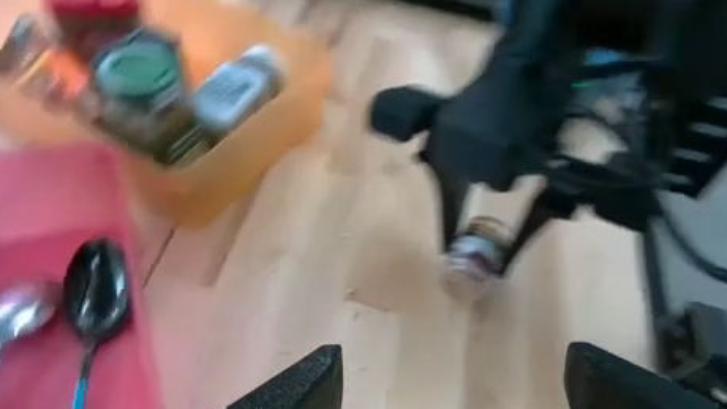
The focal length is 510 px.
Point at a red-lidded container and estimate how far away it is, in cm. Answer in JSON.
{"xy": [95, 10], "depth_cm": 36.8}
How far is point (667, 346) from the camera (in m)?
0.357
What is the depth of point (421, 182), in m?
0.444
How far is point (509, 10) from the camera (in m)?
0.282
